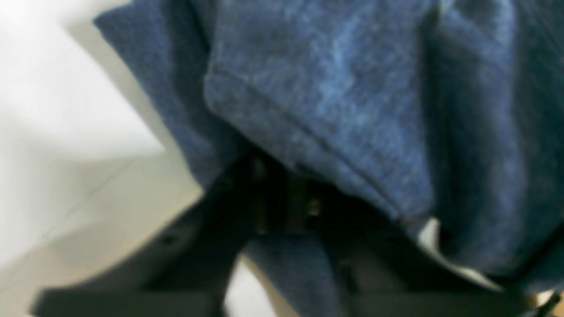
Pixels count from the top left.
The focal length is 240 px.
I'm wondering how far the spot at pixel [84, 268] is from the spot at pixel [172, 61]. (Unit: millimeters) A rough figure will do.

The 3D distance between the spot at pixel [172, 61] and the spot at pixel [84, 268] comes to 90 mm.

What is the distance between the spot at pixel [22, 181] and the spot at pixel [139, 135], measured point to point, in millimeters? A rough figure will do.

From the spot at pixel [22, 181] to the spot at pixel [139, 135] it is 41 mm.

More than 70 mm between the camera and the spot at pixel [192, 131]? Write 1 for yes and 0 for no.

1

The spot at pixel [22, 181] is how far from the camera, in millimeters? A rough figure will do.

From where the picture was taken, the spot at pixel [22, 181] is about 85 mm away.

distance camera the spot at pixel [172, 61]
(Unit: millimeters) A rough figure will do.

The distance between the lens and the spot at pixel [172, 61] is 91 mm.

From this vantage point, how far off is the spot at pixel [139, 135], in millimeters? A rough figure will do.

The spot at pixel [139, 135] has a depth from the camera of 100 mm.

